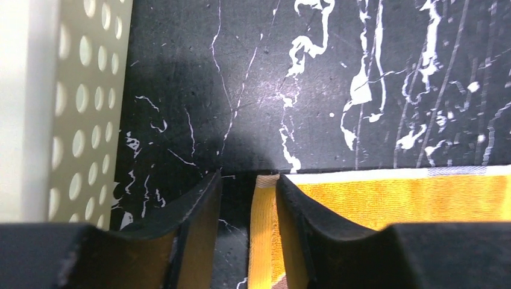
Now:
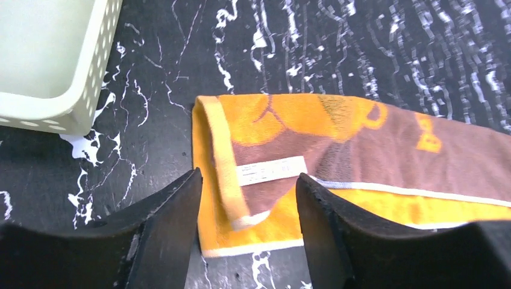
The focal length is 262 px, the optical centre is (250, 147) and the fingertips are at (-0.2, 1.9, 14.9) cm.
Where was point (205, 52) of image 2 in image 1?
[263, 128]
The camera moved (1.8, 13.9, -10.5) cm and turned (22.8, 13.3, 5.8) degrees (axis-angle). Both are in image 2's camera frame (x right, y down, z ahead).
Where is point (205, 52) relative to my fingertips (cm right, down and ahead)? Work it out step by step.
Match in image 1: (263, 128)
Lens distortion: small
With the camera's turn undone = (263, 128) rotated by (-22.8, -13.3, -5.8) degrees = (203, 238)
Parallax in y = 238 - 52 = 186 px
Pixels from centre = 238 - 147 = 91 px
Depth = (focal length * move down - pixels from centre * move ahead) / parallax = (262 * 13.9 - 91 * (-10.5)) / 186 = (3641.8 - (-955.5)) / 186 = 4597.3 / 186 = 24.7 cm
Right of the camera = (x - centre x) * depth / focal length = (205 - 250) * 24.7 / 262 = -4.2 cm
Down from the camera = (y - centre y) * depth / focal length = (52 - 147) * 24.7 / 262 = -9.0 cm
Offset = (right, down, depth) - fingertips = (-4.2, -9.0, 24.7) - (-0.2, 1.9, 14.9) = (-4.0, -10.9, 9.8) cm
Would the fingertips close on that exact spot? no
